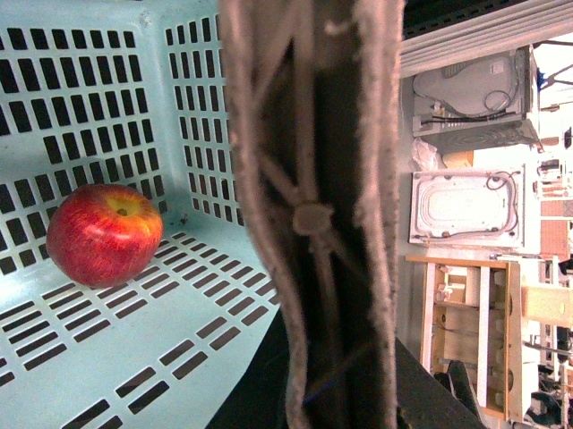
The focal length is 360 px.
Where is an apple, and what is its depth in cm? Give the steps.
Pixel: (104, 233)
Edge pixels: (69, 277), (138, 193)
Apparent span = sqrt((138 - 69)^2 + (277 - 193)^2) = 109 px
Physical span: about 7.6 cm
Distance from the camera = focal length * physical span / apparent span = 360 * 7.6 / 109 = 25.1 cm
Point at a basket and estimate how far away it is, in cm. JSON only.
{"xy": [107, 357], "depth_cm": 23.4}
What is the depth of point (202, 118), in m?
0.319
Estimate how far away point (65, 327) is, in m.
0.255
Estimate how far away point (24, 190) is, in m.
0.270
